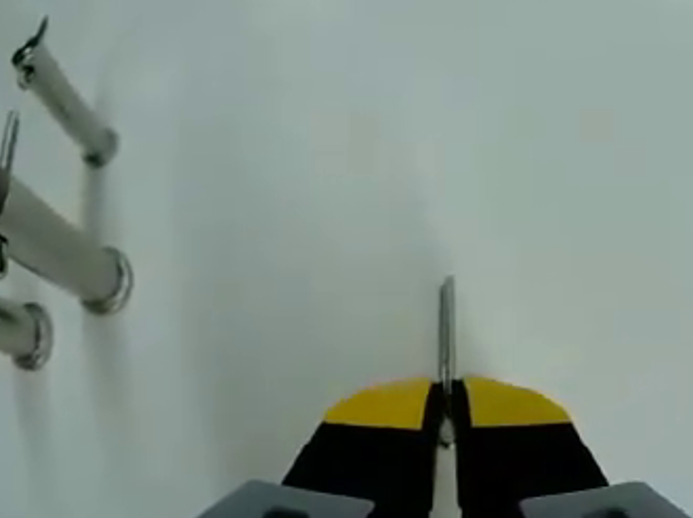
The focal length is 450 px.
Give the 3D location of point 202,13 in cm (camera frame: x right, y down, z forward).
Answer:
(-8.1, -12.1, 19.8)

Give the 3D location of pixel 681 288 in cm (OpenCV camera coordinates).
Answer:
(11.7, 1.5, 12.6)

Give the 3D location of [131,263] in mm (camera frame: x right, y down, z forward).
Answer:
(-80, 4, 152)

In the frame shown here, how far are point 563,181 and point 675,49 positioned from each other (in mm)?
120

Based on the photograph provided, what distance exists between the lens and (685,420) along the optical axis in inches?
4.37

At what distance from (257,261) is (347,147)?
0.053m

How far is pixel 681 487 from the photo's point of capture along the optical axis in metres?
0.103

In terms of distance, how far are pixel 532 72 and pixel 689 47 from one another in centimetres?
10.8

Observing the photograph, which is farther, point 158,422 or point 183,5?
point 183,5

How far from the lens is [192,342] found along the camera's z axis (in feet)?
0.459

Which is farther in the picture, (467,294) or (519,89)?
(519,89)

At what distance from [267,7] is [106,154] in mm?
106

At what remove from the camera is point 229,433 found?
0.129m

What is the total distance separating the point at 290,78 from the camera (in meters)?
0.174

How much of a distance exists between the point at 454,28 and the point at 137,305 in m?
0.175

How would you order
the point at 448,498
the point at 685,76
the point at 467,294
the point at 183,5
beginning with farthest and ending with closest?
the point at 183,5 > the point at 685,76 > the point at 467,294 > the point at 448,498

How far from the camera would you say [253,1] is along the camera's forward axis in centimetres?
19.7

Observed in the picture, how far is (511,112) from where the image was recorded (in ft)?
0.521

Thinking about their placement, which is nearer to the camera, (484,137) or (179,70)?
(484,137)

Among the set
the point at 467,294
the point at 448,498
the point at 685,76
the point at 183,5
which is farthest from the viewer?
the point at 183,5

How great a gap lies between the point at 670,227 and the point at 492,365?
8.8 cm

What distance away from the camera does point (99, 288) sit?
134mm

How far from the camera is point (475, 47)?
0.566ft
